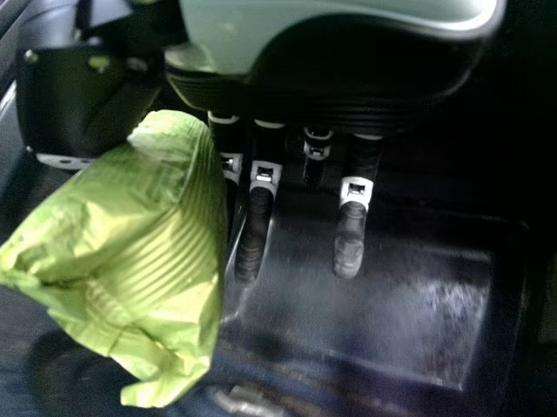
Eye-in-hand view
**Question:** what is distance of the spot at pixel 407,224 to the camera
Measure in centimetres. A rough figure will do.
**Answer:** 30 cm.

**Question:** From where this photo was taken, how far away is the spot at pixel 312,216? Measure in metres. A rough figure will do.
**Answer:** 0.36 m.

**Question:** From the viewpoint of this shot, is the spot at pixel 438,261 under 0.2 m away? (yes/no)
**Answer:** No.

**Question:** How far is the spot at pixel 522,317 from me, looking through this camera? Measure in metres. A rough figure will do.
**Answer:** 0.20 m.

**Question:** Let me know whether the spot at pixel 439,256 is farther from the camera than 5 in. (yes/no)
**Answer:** Yes.

